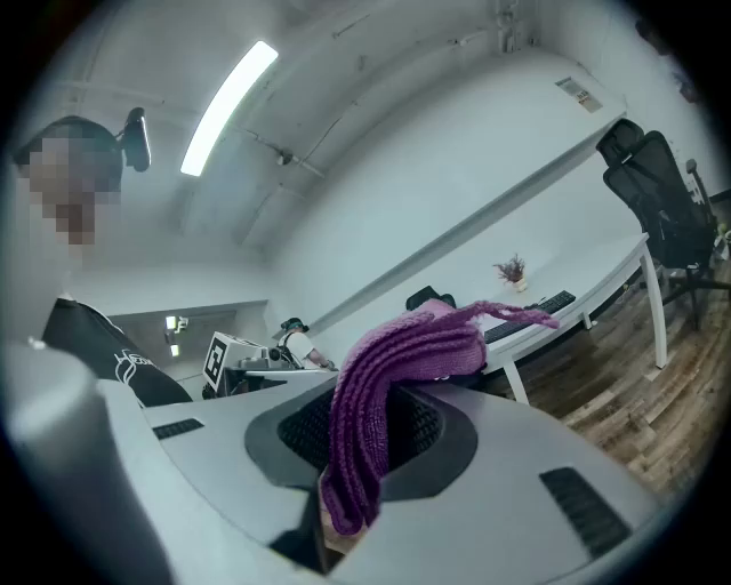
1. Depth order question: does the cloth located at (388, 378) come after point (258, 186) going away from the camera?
No
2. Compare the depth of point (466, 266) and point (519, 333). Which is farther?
Point (466, 266)
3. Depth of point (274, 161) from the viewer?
1.63 meters
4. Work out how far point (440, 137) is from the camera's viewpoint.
1.36 meters
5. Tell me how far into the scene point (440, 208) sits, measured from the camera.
1.45 meters
